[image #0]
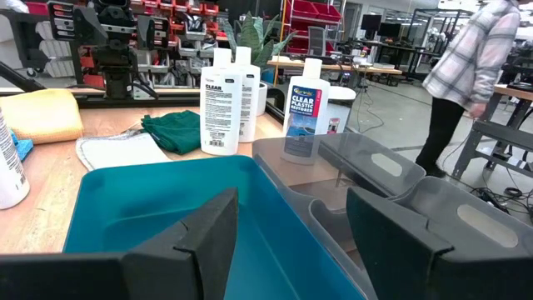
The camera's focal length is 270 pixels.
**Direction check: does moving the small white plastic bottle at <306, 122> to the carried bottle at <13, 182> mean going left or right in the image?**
Left.

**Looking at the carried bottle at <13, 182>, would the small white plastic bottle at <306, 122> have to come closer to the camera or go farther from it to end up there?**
Closer.

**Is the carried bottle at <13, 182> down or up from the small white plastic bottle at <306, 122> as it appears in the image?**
Down.

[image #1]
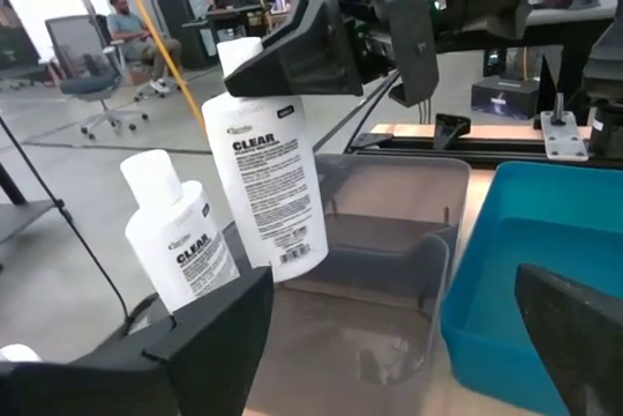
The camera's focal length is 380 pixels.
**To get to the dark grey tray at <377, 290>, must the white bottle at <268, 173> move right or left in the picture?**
Right.

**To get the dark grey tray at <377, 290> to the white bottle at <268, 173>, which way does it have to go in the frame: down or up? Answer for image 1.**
Up.

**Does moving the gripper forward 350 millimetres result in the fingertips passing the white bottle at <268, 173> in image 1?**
Yes.

